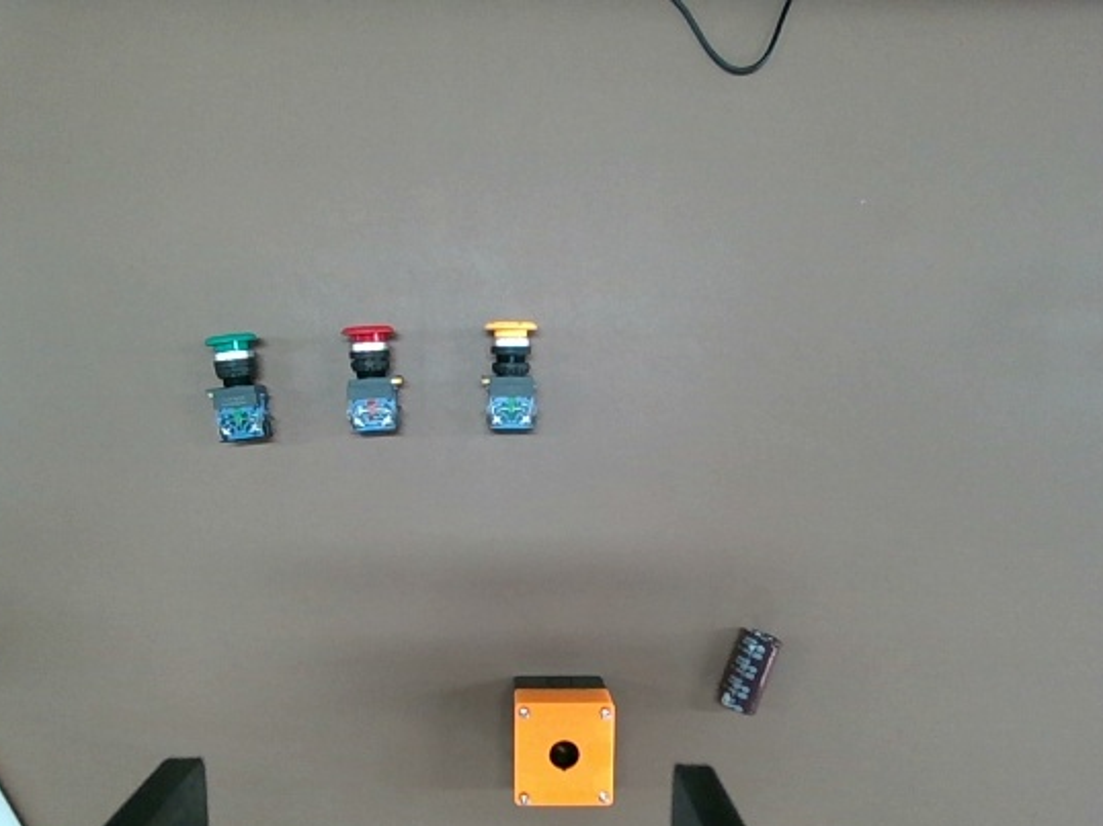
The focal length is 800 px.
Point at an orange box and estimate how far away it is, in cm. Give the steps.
Location: (564, 716)
Edge pixels: (564, 677), (564, 804)
Size in pixels = 804 − 677 = 127 px
Real size ≈ 9.3 cm
Depth = focal length × real size ÷ size in pixels = 800 × 9.3 ÷ 127 = 58.6 cm
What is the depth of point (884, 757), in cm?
64.0
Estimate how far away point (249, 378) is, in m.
0.59
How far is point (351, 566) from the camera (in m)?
0.62
